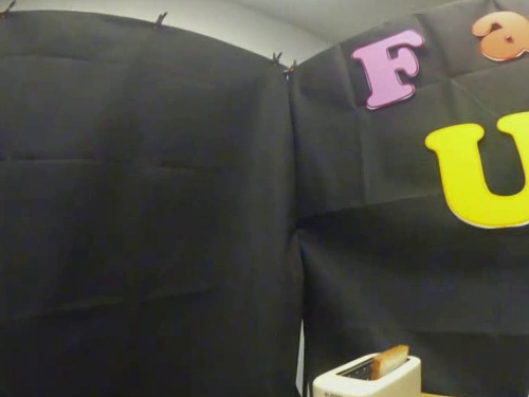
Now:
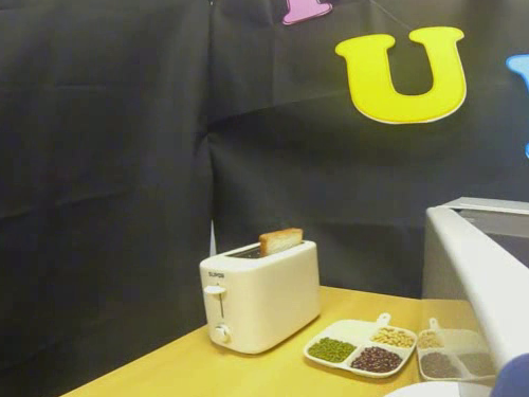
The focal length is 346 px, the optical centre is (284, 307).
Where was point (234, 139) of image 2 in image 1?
[325, 237]
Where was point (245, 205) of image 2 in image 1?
[338, 310]
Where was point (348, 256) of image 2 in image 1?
[442, 364]
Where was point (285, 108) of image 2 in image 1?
[377, 207]
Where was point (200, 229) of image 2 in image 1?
[290, 330]
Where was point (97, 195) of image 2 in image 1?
[191, 290]
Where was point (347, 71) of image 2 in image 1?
[440, 168]
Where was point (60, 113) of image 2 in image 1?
[151, 200]
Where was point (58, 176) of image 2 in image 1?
[151, 267]
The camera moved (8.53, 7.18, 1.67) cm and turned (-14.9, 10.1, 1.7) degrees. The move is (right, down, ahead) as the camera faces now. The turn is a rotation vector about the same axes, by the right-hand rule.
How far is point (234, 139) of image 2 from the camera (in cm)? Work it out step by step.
In image 1: (325, 237)
Lens distortion: too large to triangulate
Depth ≈ 87.4 cm
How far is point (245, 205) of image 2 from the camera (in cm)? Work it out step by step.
In image 1: (338, 310)
Lens distortion: too large to triangulate
Depth ≈ 94.1 cm
